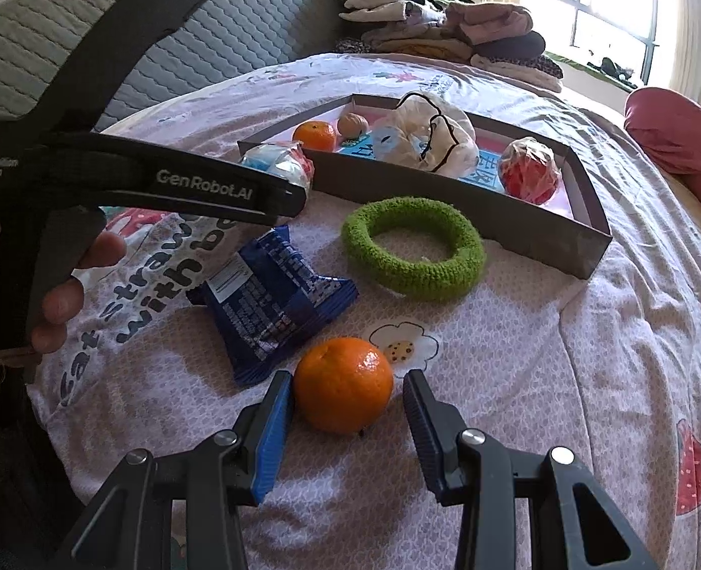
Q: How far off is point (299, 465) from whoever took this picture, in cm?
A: 10cm
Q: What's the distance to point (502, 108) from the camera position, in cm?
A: 46cm
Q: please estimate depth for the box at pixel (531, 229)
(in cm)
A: 17cm
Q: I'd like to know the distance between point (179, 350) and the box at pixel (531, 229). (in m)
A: 0.22m
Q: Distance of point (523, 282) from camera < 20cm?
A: yep
